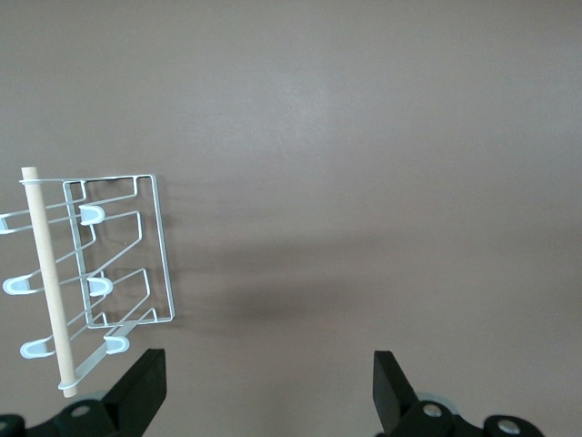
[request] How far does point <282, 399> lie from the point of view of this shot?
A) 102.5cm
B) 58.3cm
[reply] B) 58.3cm
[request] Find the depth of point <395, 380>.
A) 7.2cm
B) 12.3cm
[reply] B) 12.3cm
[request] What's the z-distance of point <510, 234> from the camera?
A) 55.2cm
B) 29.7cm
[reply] A) 55.2cm
